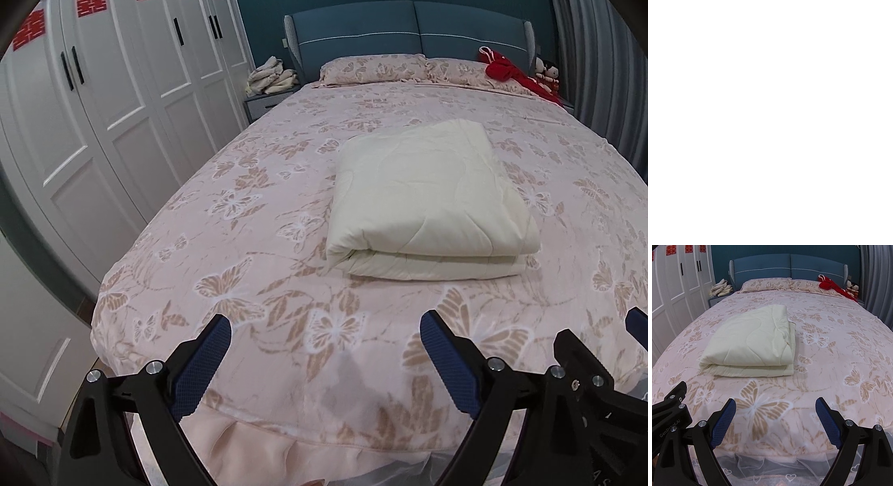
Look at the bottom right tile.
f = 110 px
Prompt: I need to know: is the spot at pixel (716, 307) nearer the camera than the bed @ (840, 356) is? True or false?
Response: False.

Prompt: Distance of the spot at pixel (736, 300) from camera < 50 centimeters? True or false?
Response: False.

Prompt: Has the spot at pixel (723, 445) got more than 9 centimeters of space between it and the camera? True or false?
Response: True.

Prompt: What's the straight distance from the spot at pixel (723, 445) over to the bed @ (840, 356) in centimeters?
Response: 44 centimeters.

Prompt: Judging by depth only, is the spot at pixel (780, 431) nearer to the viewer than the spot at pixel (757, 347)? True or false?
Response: True.

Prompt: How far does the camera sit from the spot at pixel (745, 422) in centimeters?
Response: 23 centimeters.

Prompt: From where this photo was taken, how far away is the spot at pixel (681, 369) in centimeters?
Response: 35 centimeters.

